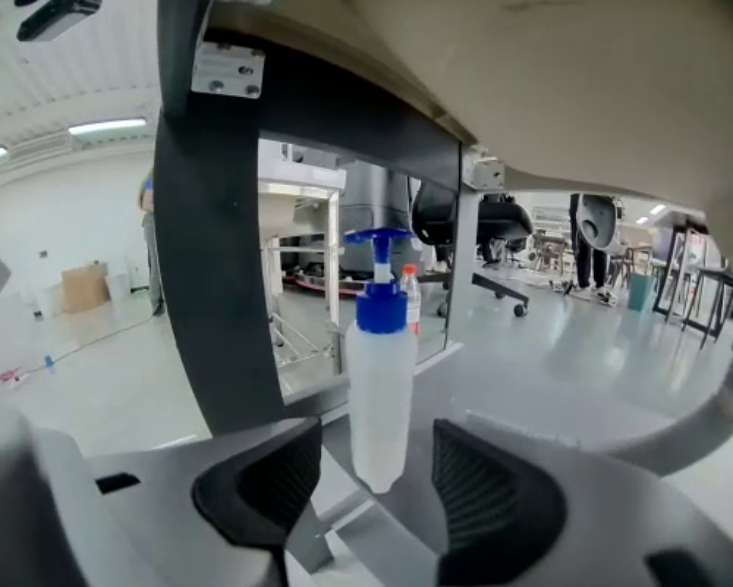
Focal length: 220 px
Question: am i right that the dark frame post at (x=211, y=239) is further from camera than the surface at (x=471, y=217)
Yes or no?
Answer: no

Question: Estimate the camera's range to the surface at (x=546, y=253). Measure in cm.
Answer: 351.5 centimetres

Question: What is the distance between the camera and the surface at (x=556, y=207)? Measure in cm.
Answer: 403.1 centimetres

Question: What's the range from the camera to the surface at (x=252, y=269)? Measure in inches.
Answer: 5.5 inches

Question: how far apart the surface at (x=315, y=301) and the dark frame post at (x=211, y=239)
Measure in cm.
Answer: 101.4 centimetres

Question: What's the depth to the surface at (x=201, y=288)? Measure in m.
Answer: 0.119 metres

